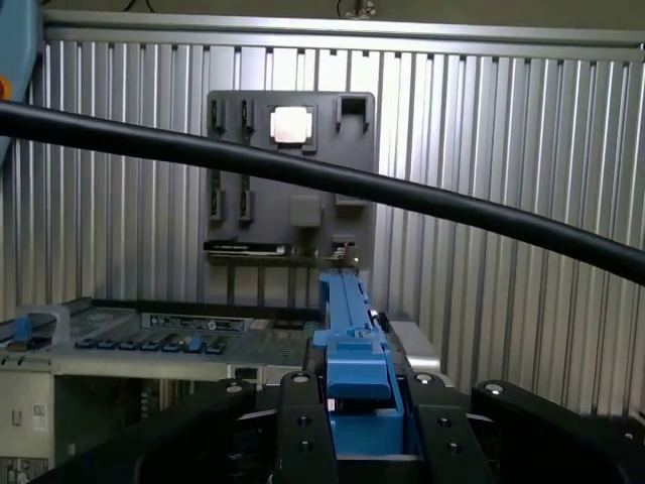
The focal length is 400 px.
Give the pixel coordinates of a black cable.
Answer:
[403,198]

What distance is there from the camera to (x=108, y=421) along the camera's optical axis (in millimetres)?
442

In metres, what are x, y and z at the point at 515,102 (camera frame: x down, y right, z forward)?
(-0.179, 0.240, 0.489)

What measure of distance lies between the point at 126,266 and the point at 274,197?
212 millimetres

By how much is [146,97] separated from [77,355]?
12.60 inches

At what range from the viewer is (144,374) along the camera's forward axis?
344mm

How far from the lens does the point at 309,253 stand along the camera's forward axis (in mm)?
432

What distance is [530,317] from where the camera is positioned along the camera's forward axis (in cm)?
50.4

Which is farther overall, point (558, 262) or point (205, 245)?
point (558, 262)

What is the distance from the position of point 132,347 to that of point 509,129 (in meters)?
0.490

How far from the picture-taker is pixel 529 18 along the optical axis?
1280mm

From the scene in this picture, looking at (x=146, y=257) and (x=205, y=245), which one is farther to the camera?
(x=146, y=257)

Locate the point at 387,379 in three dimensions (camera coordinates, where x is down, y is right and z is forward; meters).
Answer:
(0.038, 0.019, 0.113)

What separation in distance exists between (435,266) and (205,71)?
0.380 meters

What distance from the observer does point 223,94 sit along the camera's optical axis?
18.93 inches

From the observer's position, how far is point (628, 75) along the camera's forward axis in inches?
19.30

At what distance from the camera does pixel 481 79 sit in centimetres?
48.8

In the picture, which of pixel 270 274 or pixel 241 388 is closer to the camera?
pixel 241 388
